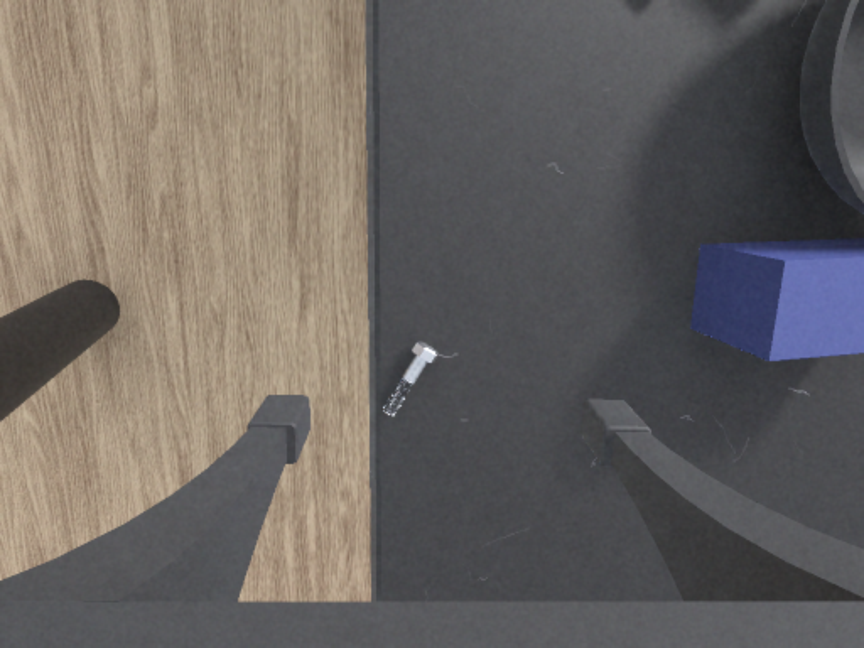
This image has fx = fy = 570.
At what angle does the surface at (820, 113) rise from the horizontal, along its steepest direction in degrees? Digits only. 76
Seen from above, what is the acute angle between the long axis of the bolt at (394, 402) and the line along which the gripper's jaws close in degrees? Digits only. 59
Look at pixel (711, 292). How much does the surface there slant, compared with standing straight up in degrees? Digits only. 0
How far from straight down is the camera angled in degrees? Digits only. 19
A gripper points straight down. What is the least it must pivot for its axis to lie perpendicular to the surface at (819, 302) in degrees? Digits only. 0
